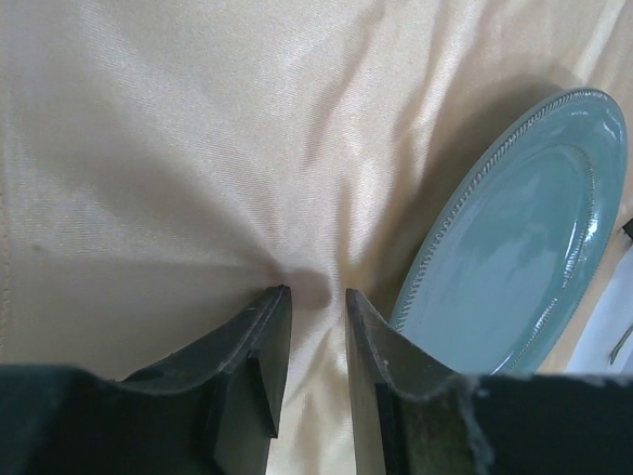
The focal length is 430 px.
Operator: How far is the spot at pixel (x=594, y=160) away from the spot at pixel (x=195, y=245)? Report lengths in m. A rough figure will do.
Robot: Around 0.23 meters, point to point.
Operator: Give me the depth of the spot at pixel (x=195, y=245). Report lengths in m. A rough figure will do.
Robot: Roughly 0.12 meters from the viewpoint.
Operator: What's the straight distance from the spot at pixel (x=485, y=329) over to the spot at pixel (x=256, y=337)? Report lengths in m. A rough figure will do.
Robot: 0.20 meters or so.
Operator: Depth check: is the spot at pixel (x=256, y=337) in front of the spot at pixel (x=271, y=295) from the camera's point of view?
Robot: yes
